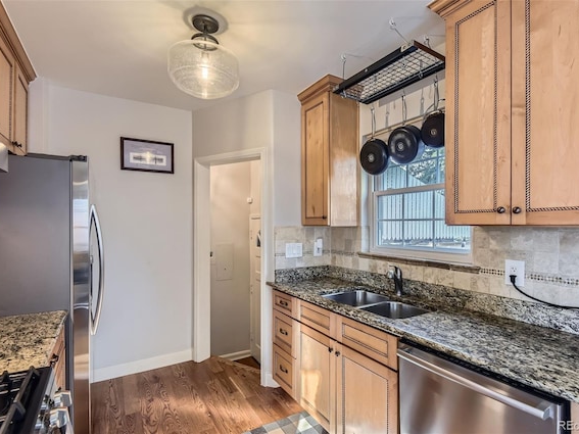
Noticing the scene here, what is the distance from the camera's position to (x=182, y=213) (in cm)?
323

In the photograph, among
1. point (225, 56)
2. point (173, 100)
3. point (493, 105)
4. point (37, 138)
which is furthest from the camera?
point (173, 100)

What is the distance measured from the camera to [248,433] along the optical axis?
2165 millimetres

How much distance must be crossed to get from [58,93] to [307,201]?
2.25m

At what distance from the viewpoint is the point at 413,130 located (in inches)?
82.3

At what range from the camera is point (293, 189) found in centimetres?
283

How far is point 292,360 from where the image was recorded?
240 cm

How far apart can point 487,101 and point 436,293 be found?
1154 millimetres

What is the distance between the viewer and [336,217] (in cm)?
256

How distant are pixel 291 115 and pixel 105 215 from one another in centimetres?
186

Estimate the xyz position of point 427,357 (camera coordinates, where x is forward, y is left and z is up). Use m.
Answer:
(1.39, -0.60, -0.61)

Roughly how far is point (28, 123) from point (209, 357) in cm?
256

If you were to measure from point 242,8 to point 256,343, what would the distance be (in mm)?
3572

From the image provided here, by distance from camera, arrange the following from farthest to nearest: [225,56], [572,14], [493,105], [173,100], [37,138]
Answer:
1. [173,100]
2. [37,138]
3. [225,56]
4. [493,105]
5. [572,14]

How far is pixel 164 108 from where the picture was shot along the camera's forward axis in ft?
10.4

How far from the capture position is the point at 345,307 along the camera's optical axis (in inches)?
75.1

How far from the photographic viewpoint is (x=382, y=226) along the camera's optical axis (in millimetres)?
2617

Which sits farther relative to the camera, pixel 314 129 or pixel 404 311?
pixel 314 129

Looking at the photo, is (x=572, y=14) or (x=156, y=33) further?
(x=156, y=33)

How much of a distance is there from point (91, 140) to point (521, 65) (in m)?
3.09

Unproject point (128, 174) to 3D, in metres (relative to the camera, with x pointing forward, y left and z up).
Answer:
(2.99, 1.47, 0.39)

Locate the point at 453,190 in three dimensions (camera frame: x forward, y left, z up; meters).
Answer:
(1.59, -0.82, 0.13)

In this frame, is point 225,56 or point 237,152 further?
point 237,152
